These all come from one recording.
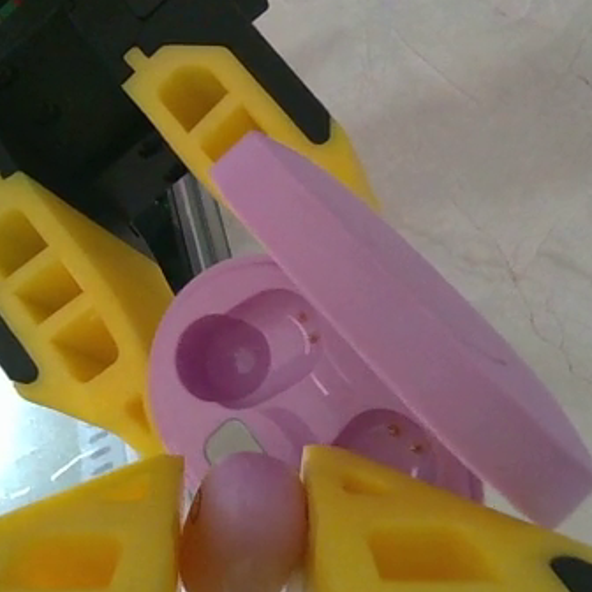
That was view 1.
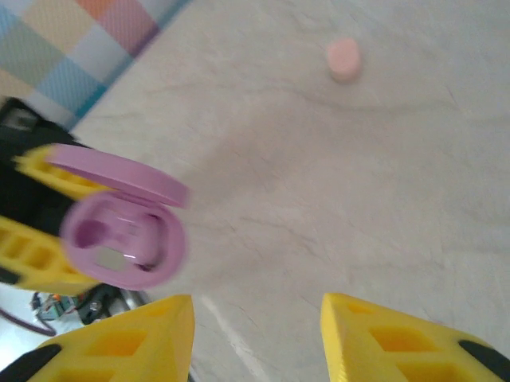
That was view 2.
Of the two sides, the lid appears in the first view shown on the right.
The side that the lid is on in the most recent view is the left.
